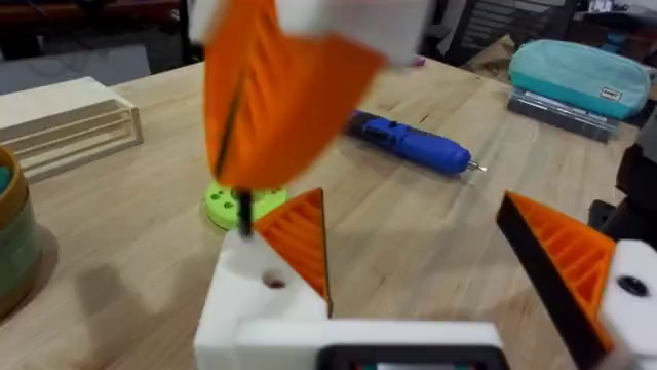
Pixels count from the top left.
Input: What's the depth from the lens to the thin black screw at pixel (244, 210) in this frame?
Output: 118 mm
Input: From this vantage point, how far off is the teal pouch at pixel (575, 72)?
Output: 720 mm
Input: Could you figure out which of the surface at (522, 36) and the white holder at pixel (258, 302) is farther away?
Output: The surface at (522, 36)
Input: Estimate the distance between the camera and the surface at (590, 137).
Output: 695 mm
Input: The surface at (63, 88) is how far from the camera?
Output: 467 mm
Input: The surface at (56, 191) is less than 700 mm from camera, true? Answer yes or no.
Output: Yes
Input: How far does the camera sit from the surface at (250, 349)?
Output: 123 mm
